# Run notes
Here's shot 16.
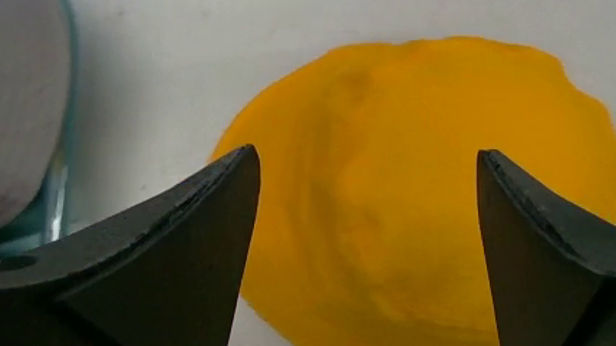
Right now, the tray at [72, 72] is 27.6 centimetres from the gripper tips.
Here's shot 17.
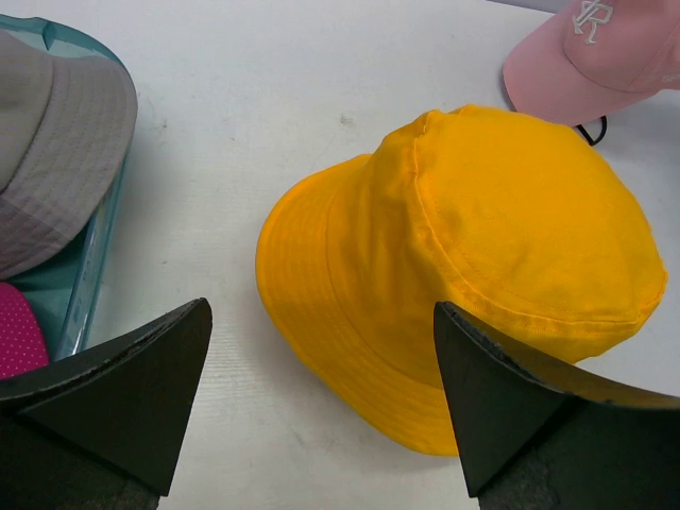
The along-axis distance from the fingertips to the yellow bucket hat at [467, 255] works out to 3.3 centimetres.
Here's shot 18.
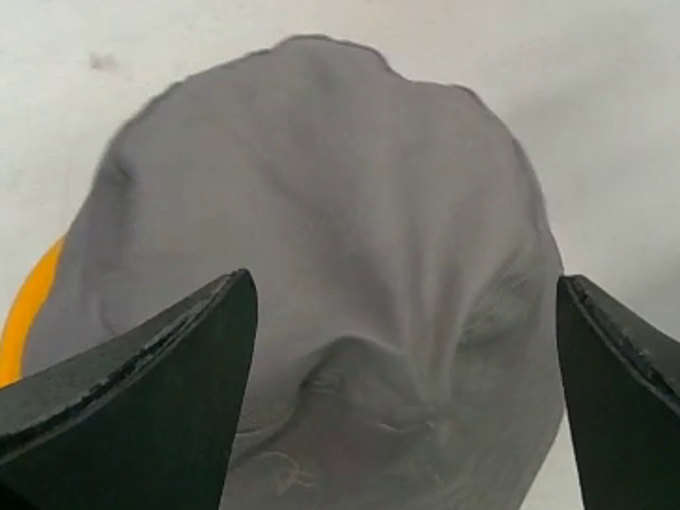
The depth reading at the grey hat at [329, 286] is 22.0 centimetres.
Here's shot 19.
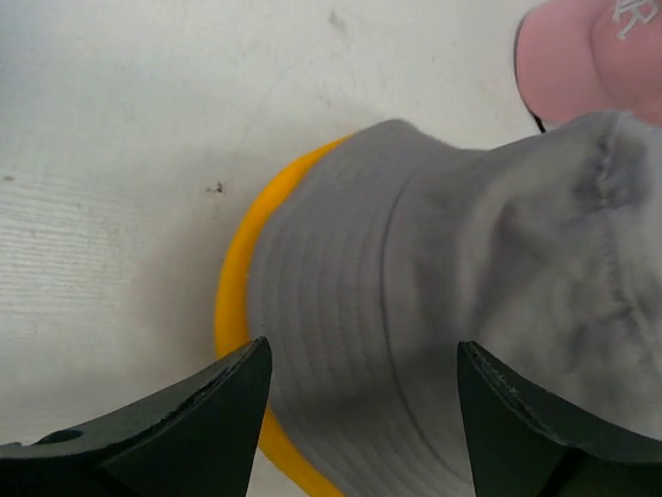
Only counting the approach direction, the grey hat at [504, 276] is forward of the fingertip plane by 1.8 centimetres.
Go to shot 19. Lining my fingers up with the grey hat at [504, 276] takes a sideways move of 4.4 centimetres right.
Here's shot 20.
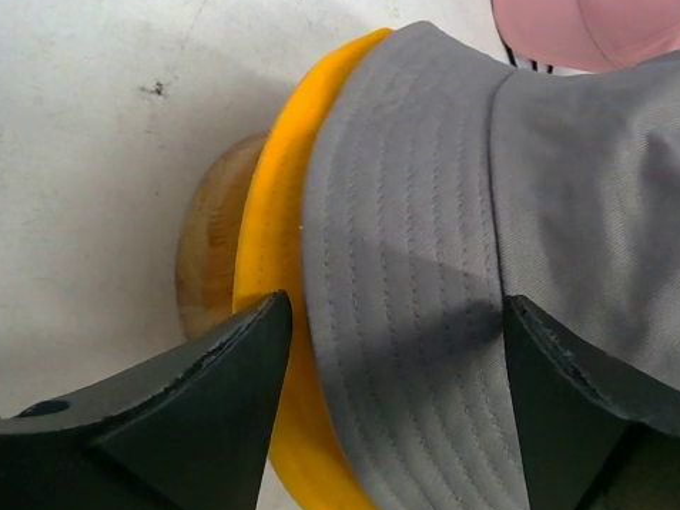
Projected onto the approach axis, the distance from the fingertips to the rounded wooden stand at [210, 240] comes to 6.6 centimetres.
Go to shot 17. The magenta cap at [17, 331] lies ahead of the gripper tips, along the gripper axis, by 4.2 centimetres.
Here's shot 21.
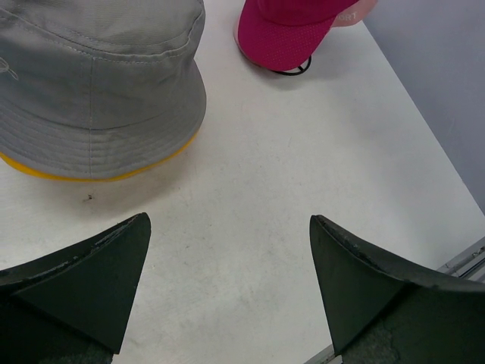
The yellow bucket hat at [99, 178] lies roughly 17.6 centimetres from the fingertips.
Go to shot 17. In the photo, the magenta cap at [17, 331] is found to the left of the gripper.
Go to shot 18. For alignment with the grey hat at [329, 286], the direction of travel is left.
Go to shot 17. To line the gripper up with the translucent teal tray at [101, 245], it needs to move 15.4 centimetres left.
